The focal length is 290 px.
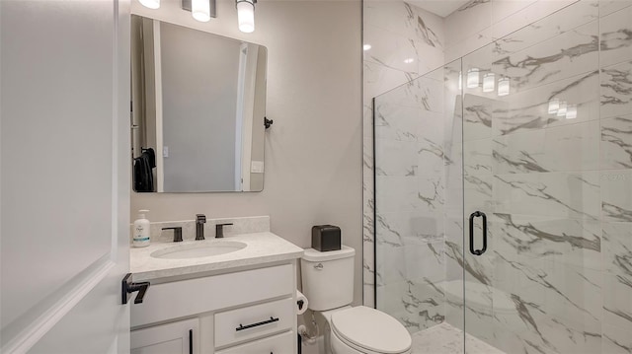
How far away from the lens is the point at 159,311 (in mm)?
1001

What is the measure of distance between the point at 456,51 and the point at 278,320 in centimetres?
247

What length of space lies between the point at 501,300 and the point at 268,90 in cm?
201

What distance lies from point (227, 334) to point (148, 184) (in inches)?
32.4

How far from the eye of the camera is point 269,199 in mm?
1743

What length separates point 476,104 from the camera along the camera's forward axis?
6.52 feet

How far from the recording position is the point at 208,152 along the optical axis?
5.16 feet

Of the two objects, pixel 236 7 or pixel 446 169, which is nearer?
pixel 236 7

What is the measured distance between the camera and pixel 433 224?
220 cm

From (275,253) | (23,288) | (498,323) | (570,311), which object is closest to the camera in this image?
(23,288)

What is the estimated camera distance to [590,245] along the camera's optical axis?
149cm

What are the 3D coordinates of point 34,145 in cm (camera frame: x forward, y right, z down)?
(32, -32, -4)

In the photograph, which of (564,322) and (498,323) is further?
(498,323)

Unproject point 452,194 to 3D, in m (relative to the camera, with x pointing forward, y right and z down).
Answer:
(2.14, 1.02, 0.13)

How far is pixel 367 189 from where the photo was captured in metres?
2.10

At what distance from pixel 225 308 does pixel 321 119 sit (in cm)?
127

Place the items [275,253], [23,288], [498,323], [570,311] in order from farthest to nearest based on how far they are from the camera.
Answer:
[498,323] > [570,311] > [275,253] > [23,288]

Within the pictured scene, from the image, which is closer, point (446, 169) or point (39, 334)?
point (39, 334)

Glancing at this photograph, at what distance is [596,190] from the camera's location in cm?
145

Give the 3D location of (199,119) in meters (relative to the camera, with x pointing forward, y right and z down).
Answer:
(1.55, -0.63, -0.31)

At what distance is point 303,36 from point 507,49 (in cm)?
132

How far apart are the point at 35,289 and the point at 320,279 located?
1483 millimetres

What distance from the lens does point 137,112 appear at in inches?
55.2
